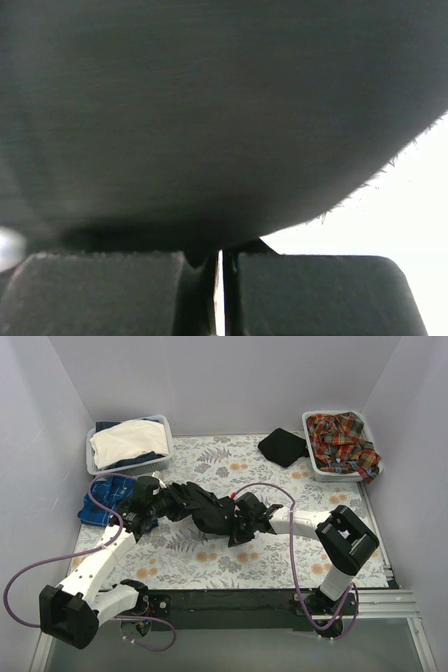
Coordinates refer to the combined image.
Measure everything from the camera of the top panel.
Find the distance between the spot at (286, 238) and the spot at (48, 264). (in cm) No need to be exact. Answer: about 14 cm
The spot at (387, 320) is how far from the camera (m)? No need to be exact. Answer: about 0.03 m
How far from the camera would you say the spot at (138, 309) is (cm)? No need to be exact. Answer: about 3 cm
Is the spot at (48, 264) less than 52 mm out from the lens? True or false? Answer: true
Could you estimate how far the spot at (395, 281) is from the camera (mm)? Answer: about 32 mm
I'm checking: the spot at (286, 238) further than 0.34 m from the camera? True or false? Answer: false
